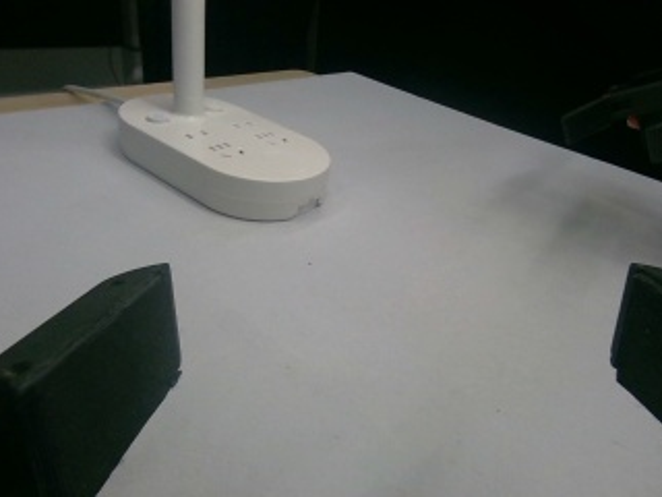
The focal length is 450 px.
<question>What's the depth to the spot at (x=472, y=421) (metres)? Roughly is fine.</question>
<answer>around 0.19 metres</answer>
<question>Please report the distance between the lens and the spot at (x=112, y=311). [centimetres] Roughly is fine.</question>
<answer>around 7 centimetres</answer>
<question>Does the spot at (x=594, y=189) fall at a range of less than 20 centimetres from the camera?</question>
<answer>no</answer>
